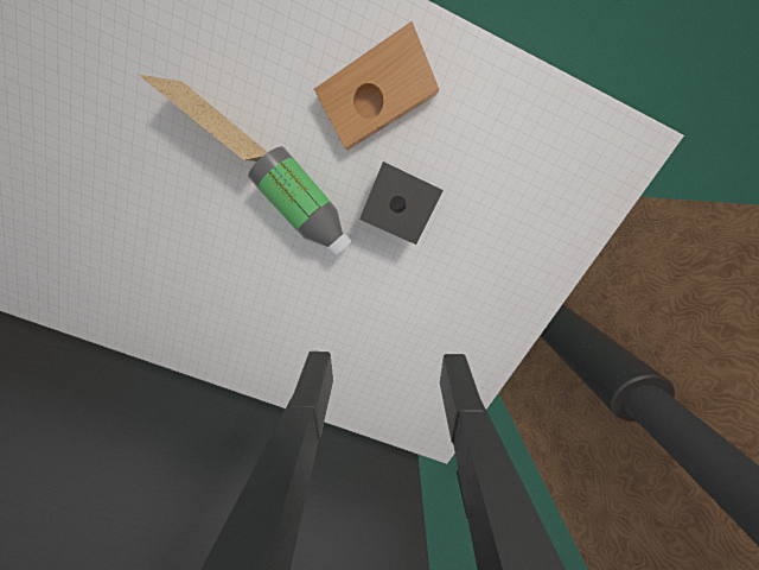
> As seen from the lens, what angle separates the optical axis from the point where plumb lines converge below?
around 21 degrees
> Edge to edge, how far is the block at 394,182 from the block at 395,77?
around 1.3 inches
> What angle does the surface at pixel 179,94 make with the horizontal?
around 78 degrees
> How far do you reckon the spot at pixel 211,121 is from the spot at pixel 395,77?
around 7.9 inches
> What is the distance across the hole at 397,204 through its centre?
around 0.7 inches
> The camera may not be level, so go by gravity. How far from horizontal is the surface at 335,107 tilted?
around 0 degrees
